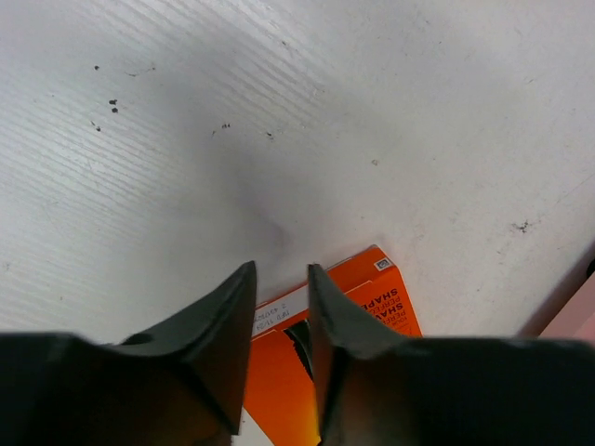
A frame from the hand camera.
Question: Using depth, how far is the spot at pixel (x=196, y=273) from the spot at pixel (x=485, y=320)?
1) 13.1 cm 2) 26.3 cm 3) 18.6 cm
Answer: 3) 18.6 cm

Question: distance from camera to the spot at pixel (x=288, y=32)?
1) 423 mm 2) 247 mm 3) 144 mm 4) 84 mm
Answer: 3) 144 mm

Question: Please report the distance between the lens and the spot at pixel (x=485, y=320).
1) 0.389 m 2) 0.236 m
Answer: 2) 0.236 m

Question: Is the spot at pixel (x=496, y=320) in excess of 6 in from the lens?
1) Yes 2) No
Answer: 1) Yes

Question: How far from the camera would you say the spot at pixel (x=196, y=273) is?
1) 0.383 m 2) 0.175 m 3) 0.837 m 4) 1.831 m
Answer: 2) 0.175 m

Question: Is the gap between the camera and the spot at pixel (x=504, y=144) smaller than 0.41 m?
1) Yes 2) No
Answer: 1) Yes

